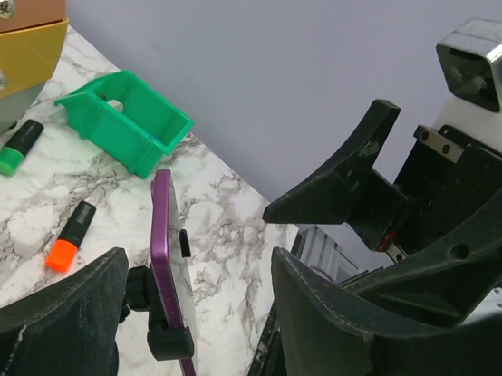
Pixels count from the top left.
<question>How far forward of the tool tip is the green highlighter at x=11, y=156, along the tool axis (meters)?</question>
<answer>0.253</answer>
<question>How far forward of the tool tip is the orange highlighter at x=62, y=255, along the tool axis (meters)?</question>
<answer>0.139</answer>
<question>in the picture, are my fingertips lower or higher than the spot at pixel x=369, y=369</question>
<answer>higher</answer>
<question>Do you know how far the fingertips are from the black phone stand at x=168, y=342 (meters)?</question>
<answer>0.073</answer>
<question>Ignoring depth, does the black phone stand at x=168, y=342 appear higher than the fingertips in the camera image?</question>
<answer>no</answer>
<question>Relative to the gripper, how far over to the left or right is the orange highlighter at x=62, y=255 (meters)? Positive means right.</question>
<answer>-0.168</answer>
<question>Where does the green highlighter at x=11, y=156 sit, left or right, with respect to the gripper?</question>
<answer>left</answer>
